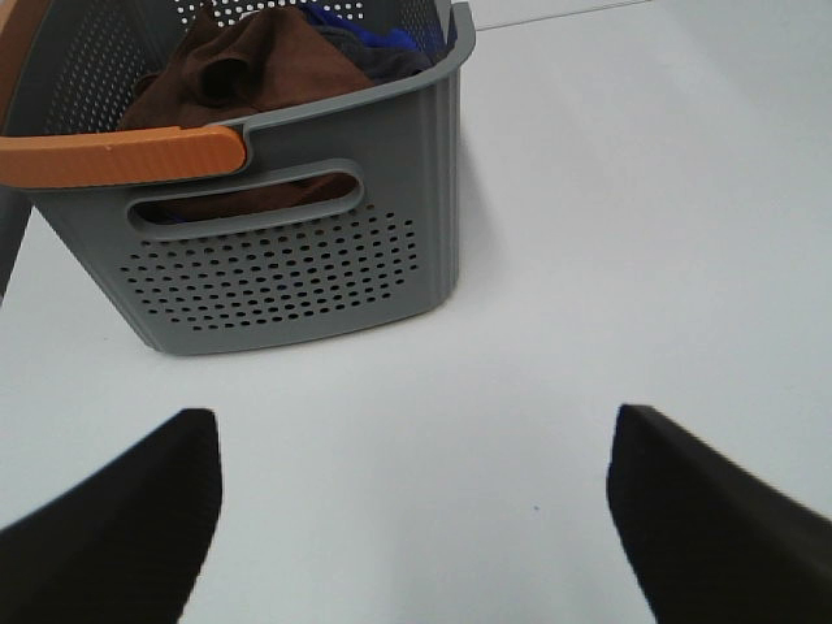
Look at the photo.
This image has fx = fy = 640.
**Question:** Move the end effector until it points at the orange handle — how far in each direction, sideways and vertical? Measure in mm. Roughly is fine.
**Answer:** Left by 132 mm, then up by 22 mm

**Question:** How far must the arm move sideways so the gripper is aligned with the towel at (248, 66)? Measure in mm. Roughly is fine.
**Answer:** Left by 106 mm

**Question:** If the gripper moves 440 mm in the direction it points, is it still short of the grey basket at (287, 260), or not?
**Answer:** No

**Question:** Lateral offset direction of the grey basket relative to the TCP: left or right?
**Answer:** Left

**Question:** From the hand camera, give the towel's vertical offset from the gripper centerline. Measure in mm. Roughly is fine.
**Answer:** Up by 55 mm

